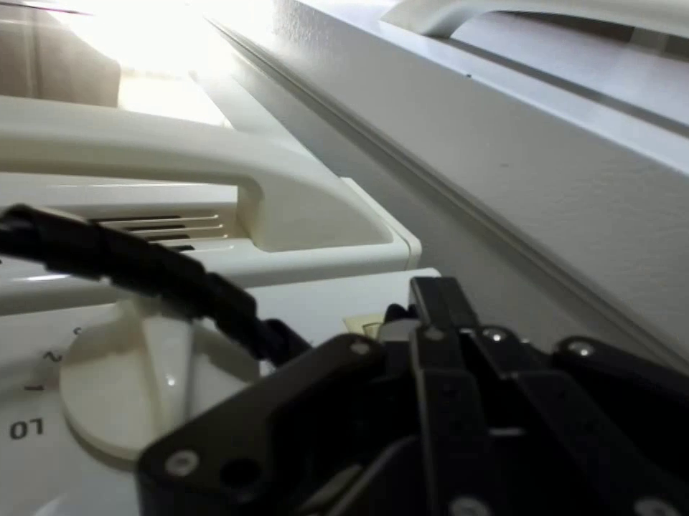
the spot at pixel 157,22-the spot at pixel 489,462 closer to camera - The spot at pixel 489,462
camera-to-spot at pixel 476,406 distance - 0.09 m
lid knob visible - No
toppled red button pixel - Not in view
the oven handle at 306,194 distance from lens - 0.21 m
